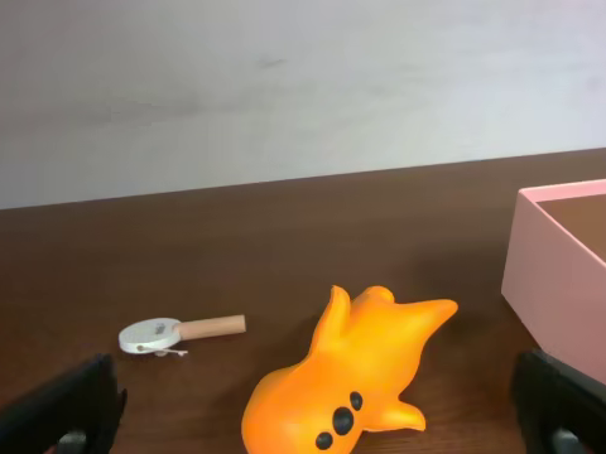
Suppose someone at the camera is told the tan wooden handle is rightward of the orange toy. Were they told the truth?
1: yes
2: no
2

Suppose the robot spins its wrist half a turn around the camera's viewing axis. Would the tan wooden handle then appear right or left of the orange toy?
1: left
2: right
2

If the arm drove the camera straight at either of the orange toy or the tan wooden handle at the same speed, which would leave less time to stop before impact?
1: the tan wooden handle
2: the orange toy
2

